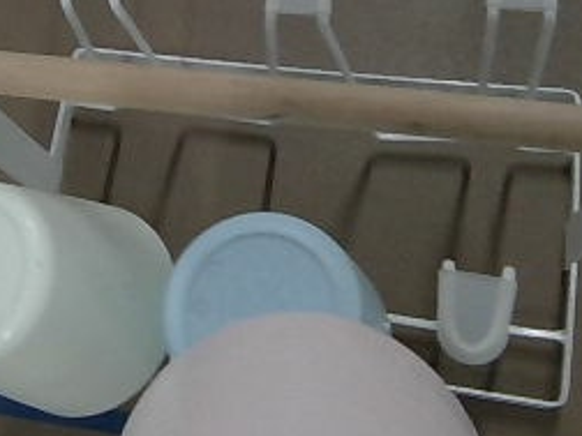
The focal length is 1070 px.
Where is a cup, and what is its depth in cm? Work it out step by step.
Position in the image: (21, 289)
Edges: (8, 394), (51, 194)
Span in the image = sqrt((51 - 8)**2 + (394 - 194)**2) = 205 px
Physical span ~ 6.2 cm
Distance = focal length * physical span / span in the image = 1070 * 6.2 / 205 = 32.4 cm
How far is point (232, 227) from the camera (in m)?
0.31
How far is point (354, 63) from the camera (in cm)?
48.8
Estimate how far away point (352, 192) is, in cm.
46.7
